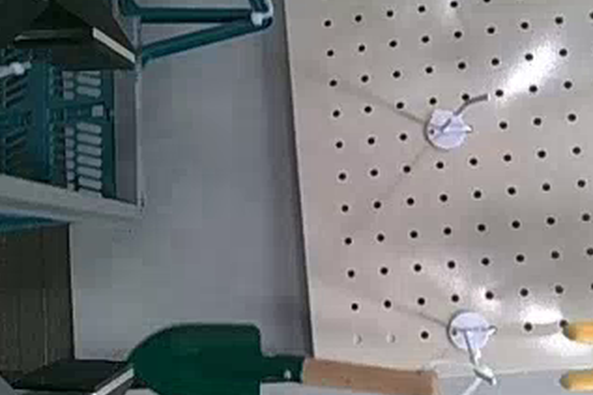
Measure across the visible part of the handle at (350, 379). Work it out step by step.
Real size: about 8.8 cm
Opposite edges: (302, 374), (436, 388)
Apparent size = sqrt((436 - 302)^2 + (388 - 374)^2) = 135 px
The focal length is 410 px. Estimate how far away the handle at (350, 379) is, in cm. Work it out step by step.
Depth = focal length * real size / apparent size = 410 * 8.8 / 135 = 26.7 cm
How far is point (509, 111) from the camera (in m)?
0.352
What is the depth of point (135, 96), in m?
0.308
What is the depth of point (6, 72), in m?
0.301
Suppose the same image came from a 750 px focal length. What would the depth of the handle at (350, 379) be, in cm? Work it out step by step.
Depth = focal length * real size / apparent size = 750 * 8.8 / 135 = 48.9 cm
